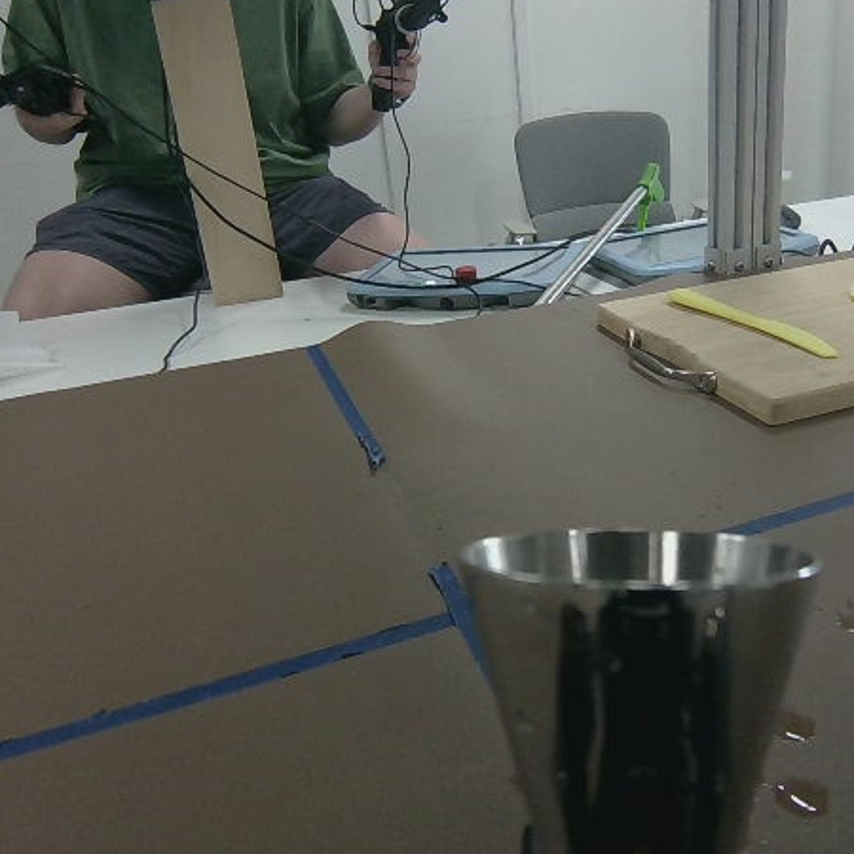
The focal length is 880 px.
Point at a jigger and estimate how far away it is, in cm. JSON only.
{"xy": [640, 646], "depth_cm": 15.3}
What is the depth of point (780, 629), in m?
0.166
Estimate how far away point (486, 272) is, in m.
1.203
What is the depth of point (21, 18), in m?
1.347
